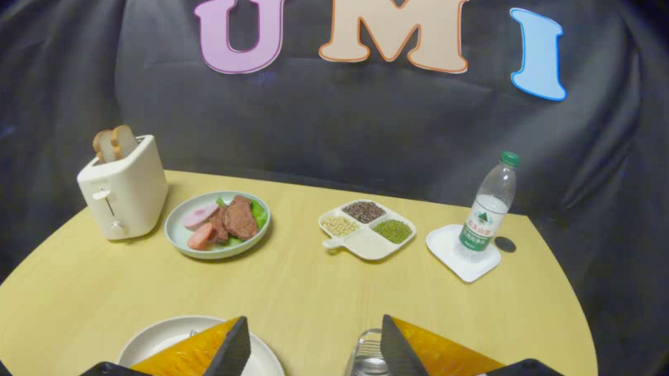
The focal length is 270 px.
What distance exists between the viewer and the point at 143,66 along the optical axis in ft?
2.148

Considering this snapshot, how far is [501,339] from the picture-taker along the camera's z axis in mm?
286

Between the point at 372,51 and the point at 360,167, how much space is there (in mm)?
360

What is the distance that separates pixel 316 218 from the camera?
0.584 meters

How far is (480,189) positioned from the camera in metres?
0.418

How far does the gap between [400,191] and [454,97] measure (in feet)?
1.090

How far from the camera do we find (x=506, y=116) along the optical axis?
1.923 feet

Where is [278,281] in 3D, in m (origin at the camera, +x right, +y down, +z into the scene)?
(-0.088, 0.168, 0.400)

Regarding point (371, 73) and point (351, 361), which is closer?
point (351, 361)

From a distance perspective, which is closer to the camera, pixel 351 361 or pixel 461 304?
pixel 351 361

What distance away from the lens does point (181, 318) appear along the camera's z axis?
10.61 inches

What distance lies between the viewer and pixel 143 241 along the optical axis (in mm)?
448

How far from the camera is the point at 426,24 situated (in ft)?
1.742

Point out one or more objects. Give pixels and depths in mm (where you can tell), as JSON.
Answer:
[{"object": "cream toaster", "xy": [123, 192], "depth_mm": 396}, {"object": "clear water bottle", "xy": [491, 208]}, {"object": "white square coaster", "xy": [463, 254], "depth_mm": 453}]

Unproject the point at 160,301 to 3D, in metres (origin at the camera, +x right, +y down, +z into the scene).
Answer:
(-0.269, 0.193, 0.322)

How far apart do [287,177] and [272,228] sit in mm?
290

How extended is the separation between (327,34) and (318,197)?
0.483 m
